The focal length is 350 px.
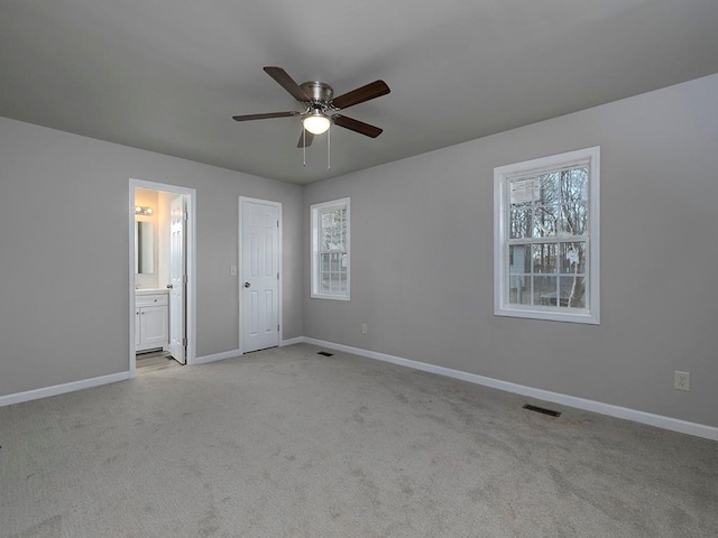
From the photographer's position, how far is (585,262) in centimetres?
308

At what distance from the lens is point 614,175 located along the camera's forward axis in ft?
9.36

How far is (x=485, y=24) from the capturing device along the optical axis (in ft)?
6.40

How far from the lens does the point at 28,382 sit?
3.25 metres

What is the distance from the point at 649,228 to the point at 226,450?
3.56m

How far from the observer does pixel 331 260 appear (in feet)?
17.6

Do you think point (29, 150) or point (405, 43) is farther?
point (29, 150)

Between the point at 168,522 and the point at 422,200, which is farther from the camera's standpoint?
the point at 422,200

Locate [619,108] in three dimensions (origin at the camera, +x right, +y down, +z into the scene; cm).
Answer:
(212, -131, 282)

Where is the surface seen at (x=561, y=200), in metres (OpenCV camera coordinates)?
(1.87, -0.64, 3.21)

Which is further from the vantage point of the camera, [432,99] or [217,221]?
[217,221]

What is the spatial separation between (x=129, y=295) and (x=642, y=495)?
4.66 meters

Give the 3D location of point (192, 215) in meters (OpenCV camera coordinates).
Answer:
(-2.13, -0.68, 4.43)

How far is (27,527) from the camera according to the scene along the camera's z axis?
1.68 meters

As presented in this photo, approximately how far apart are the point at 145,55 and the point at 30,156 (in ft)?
6.73

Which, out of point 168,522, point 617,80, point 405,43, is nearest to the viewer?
point 168,522

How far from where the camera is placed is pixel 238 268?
4.89m

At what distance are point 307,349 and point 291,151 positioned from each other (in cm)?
281

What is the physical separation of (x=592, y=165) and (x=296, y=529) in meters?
3.37

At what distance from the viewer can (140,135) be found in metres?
3.53

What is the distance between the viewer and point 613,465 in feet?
7.10

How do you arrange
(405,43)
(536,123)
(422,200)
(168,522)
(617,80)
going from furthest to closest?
1. (422,200)
2. (536,123)
3. (617,80)
4. (405,43)
5. (168,522)

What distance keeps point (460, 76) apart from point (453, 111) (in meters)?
0.54
